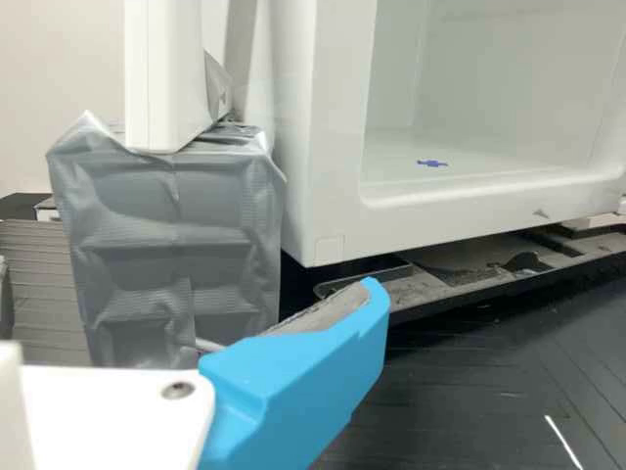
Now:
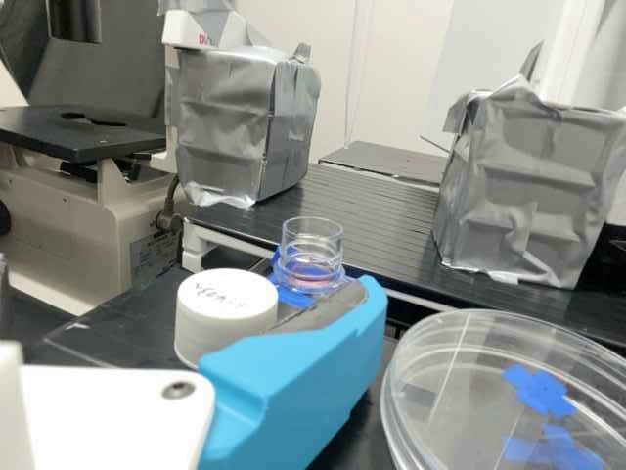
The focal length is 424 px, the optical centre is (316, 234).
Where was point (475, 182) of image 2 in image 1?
[89, 272]
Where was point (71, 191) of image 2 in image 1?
out of view
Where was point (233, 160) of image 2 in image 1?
out of view
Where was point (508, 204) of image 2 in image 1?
[151, 288]
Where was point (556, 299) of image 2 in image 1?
hidden
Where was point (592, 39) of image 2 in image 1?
[175, 49]
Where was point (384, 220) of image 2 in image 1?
[56, 309]
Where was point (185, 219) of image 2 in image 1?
out of view
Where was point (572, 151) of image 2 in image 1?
[205, 205]
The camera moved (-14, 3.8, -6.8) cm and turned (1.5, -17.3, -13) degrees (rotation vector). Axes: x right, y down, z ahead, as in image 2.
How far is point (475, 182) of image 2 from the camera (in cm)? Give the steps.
Same point in image 1: (89, 272)
Lens distortion: small
With the camera's turn undone = (89, 272) rotated by (-1.5, 17.3, 13) degrees = (230, 245)
Parallax in x = 230 - 475 = -245 px
Pixels from centre = 230 - 316 = -86 px
Depth = (focal length × move right - pixels from centre × move ahead) / parallax = (424 × (-14) - (-86) × (-6.8)) / (-245) = (-5936 - 584.8) / (-245) = -6520.8 / (-245) = 26.6 cm
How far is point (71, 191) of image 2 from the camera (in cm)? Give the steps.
Same point in image 1: out of view, so can't triangulate
Depth ≈ 42.5 cm
